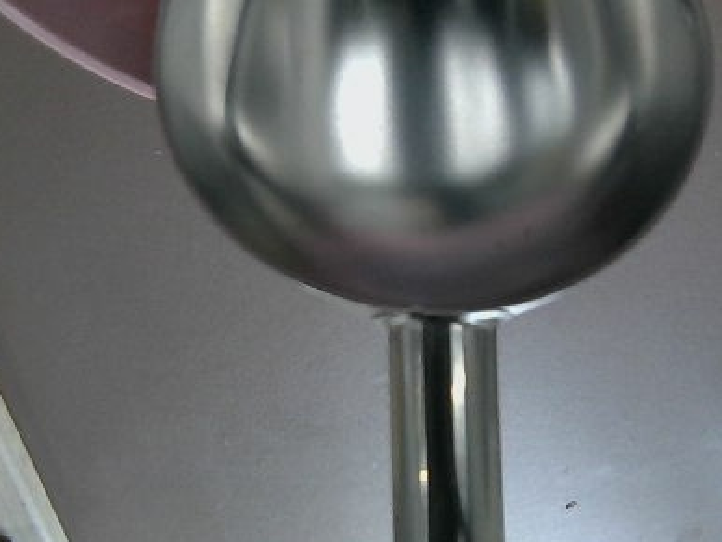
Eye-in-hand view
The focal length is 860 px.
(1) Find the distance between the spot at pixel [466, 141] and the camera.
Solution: About 10.6 cm
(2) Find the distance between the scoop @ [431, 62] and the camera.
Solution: About 10.5 cm
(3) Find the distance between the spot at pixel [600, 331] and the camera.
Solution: About 38.4 cm
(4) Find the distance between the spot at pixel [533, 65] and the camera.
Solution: About 10.6 cm
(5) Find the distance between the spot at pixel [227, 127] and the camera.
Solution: About 11.5 cm
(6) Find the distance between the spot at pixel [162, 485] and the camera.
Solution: About 43.2 cm
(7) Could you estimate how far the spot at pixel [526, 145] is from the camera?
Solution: About 10.7 cm
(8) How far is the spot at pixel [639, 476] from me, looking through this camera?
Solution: About 45.8 cm
